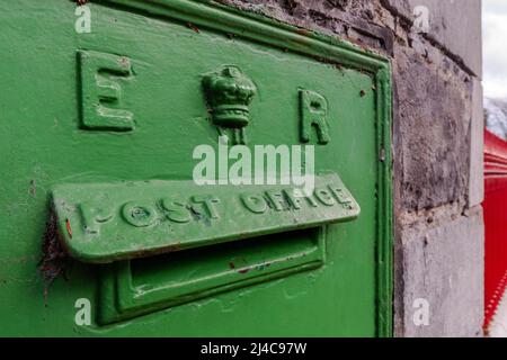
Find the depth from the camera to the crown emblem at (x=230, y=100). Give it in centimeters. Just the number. 39.9
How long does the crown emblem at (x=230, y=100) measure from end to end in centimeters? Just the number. 5.8
